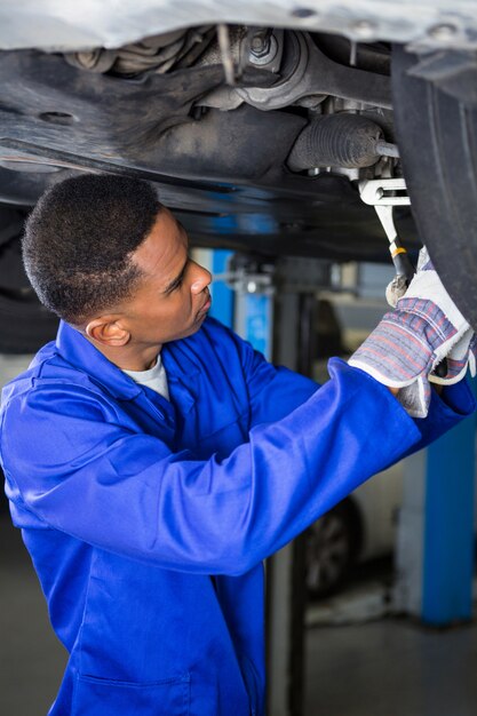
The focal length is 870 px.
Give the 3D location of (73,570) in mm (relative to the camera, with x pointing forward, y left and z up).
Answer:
(1296, 245, -316)

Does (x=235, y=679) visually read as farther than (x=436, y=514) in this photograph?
No

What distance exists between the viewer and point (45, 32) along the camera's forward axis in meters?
0.76

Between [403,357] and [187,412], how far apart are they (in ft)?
1.52

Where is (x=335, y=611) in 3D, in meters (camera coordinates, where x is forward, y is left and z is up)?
(3.99, -0.45, -1.16)

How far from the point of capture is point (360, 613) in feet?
13.3

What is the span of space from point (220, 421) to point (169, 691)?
41 cm

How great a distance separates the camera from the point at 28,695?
3.08 metres

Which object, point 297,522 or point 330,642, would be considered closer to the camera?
point 297,522

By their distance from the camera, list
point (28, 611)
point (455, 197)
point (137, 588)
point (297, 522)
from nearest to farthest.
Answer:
1. point (455, 197)
2. point (297, 522)
3. point (137, 588)
4. point (28, 611)

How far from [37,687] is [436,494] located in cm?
201

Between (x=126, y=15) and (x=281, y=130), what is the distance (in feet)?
1.55

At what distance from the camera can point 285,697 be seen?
2.93 m

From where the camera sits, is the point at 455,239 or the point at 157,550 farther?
the point at 157,550

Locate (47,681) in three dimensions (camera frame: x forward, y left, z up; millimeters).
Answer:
(3186, 699, -1183)

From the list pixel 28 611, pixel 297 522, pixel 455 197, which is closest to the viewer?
pixel 455 197

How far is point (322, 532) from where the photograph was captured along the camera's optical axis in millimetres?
3854

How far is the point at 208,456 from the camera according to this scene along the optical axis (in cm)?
139

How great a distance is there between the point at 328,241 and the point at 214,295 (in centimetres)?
142

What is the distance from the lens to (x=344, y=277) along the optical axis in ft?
17.9

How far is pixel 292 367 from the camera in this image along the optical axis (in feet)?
9.42

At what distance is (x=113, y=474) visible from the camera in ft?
3.38

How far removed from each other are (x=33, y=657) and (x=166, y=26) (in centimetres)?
307
